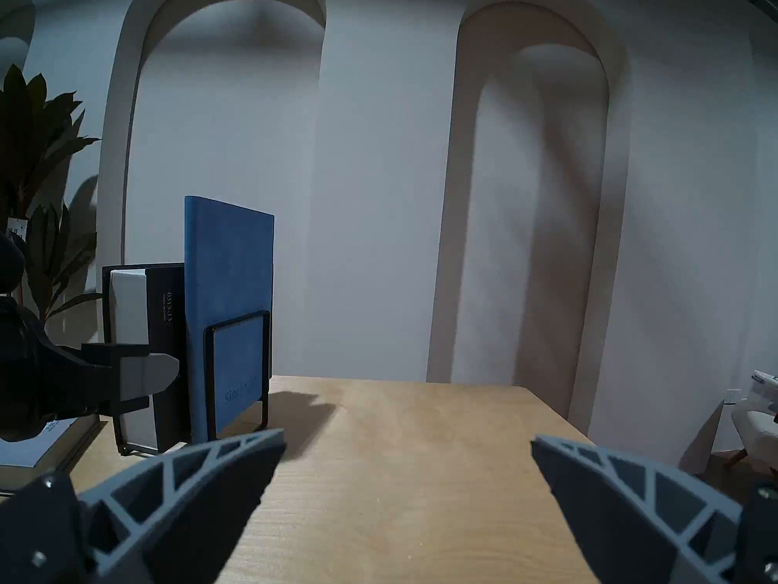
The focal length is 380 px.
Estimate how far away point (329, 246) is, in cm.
138.7
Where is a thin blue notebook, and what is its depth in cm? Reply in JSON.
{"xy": [229, 239], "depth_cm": 32.8}
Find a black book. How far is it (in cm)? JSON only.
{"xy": [143, 295], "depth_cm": 25.4}
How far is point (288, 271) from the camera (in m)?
1.552
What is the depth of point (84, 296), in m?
1.209
